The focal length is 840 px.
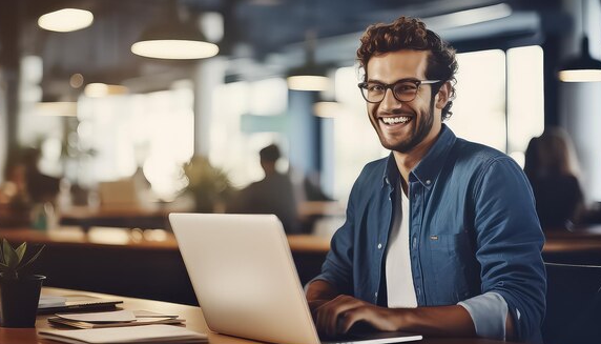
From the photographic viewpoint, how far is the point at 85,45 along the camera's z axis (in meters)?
11.4

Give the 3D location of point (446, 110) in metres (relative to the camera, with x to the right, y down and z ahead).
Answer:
(0.51, -0.22, 2.97)

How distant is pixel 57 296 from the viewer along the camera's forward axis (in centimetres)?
261

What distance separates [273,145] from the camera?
24.9 feet

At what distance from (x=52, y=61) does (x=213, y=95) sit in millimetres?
2212

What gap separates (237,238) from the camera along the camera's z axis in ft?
5.51

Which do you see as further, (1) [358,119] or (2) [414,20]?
(1) [358,119]

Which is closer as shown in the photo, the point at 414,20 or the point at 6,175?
the point at 414,20

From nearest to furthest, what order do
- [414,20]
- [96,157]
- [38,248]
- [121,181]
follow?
1. [38,248]
2. [414,20]
3. [121,181]
4. [96,157]

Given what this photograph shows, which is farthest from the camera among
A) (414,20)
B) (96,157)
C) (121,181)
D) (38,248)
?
(96,157)

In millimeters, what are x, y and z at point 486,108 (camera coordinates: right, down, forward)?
(1688, -571, 7612)

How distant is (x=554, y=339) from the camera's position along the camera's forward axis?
265 cm

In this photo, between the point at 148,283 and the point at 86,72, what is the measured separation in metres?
6.53

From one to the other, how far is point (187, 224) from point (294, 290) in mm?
391

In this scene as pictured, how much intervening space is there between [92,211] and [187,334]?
29.3 feet

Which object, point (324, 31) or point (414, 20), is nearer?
point (414, 20)

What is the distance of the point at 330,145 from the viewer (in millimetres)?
10376

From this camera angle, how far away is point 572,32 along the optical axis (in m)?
7.07

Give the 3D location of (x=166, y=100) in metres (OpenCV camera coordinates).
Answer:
(-1.87, -1.00, 11.71)

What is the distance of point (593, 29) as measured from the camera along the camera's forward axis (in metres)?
6.59

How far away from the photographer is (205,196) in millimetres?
7770

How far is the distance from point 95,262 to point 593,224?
148 inches

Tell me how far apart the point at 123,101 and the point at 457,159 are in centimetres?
975
